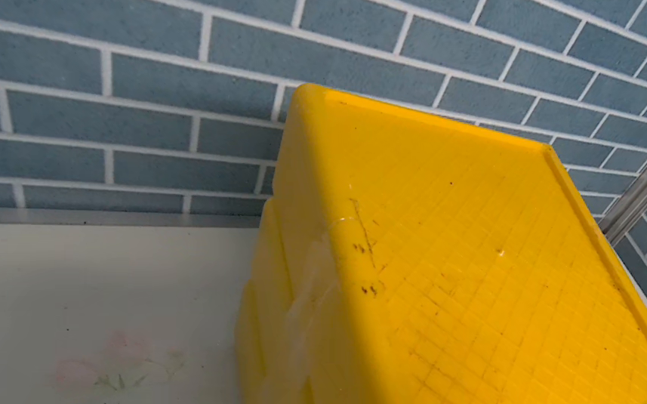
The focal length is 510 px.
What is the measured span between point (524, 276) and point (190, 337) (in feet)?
0.939

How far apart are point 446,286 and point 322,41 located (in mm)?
289

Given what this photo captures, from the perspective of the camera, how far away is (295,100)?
11.74 inches

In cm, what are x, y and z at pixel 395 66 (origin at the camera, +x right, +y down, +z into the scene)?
(7.1, -11.2, 49.7)

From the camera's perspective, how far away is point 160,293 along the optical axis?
0.458 m

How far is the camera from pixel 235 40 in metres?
0.451

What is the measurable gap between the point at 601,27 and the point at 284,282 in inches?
17.35

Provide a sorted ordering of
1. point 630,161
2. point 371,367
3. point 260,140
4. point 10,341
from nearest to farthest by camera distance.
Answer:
point 371,367
point 10,341
point 260,140
point 630,161

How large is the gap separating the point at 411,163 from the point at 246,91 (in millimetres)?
232

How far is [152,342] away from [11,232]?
0.436 feet

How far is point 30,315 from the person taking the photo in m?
0.418

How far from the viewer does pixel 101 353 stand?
40.9 centimetres

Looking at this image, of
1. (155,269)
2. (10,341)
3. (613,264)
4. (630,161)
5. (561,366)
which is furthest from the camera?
(630,161)

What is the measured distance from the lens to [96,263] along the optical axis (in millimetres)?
463

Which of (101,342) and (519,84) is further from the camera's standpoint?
(519,84)

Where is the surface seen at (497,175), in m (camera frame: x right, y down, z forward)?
(0.108, -0.016, 0.309)

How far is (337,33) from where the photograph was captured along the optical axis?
1.524 ft

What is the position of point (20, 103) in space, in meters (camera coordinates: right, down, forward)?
(-0.205, -0.058, 0.450)

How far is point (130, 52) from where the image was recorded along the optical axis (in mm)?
441

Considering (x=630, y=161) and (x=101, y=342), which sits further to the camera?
(x=630, y=161)

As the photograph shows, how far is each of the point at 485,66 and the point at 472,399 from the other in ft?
1.327

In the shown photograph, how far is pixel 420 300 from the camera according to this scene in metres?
0.217

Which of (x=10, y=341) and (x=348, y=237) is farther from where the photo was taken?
(x=10, y=341)
